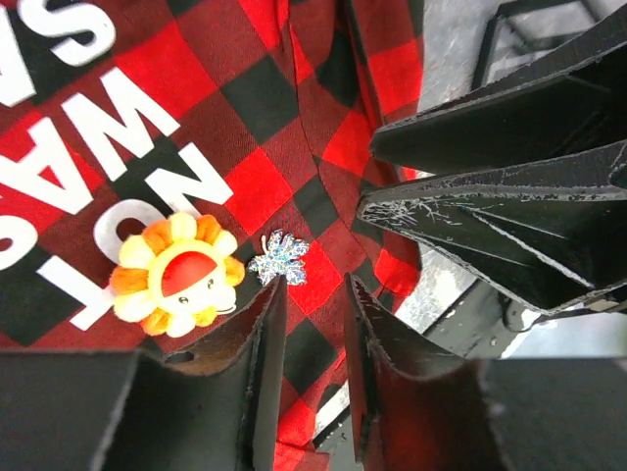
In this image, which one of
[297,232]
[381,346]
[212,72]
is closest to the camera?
[381,346]

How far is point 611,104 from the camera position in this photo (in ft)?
0.406

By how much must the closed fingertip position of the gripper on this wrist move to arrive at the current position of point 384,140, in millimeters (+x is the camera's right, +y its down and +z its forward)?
(28, -58, 5)

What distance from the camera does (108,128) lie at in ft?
0.562

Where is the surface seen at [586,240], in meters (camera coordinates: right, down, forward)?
(0.089, 0.001, 0.126)

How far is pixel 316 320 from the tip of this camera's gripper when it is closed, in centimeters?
12.3

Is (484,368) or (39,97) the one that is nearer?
(484,368)

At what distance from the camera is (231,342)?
8.3 centimetres

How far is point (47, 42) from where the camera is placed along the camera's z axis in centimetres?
14.9

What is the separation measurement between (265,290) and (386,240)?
18.0cm

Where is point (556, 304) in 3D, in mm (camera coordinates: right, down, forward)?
(84, 24, 134)

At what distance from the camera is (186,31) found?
0.186 metres

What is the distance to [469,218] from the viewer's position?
12.9 centimetres

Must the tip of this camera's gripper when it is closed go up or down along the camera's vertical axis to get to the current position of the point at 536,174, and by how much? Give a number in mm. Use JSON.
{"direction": "up", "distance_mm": 36}

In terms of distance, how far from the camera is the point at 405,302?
32.9 cm

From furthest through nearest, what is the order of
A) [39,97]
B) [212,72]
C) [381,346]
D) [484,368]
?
[212,72]
[39,97]
[381,346]
[484,368]

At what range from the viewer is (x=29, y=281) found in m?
0.169

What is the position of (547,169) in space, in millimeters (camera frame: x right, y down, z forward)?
(64, -19, 106)

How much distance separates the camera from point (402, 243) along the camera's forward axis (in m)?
0.295

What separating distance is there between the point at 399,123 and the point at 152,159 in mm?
120

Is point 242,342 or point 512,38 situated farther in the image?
point 512,38

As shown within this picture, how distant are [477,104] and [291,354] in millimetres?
192

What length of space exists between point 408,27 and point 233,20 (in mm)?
111

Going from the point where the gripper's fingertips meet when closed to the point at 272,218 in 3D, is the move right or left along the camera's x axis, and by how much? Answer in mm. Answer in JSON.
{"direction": "left", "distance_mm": 27}

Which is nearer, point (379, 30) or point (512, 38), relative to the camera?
point (379, 30)

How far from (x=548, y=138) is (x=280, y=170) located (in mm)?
141

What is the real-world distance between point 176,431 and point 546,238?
0.127m
